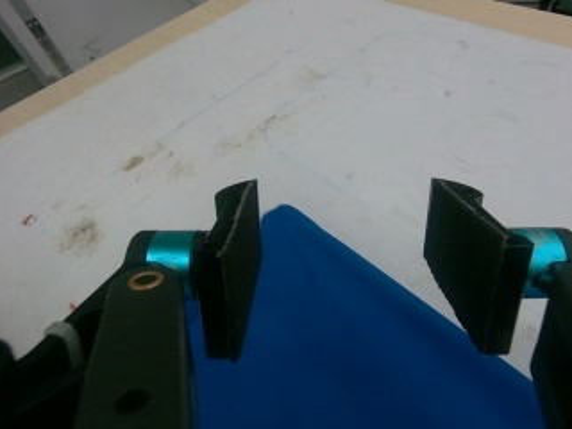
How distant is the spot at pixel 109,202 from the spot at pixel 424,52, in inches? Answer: 10.4 inches
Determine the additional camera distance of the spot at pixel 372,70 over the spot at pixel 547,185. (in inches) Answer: 4.0 inches
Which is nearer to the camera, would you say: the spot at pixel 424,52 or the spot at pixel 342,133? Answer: The spot at pixel 342,133
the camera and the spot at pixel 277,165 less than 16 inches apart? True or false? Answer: True
